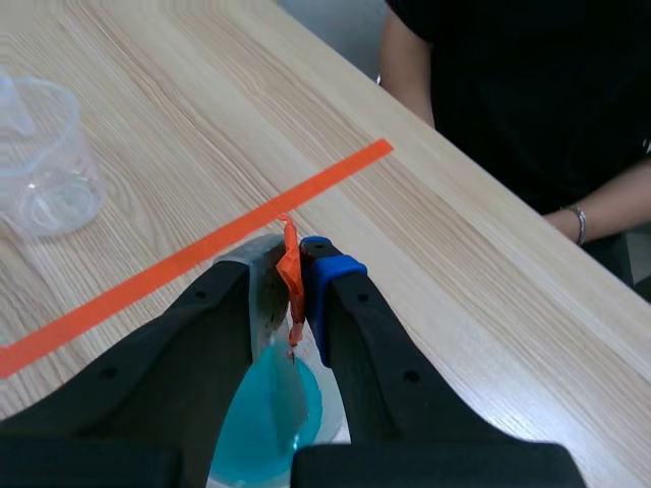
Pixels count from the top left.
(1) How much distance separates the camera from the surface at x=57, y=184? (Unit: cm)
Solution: It's about 33.4 cm away.
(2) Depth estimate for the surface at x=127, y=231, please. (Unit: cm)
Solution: The surface at x=127, y=231 sits about 32.8 cm away.
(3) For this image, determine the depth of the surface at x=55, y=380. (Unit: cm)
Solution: 26.1 cm.
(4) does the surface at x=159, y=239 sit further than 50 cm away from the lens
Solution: No.
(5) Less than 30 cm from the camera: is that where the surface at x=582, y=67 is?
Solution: No.
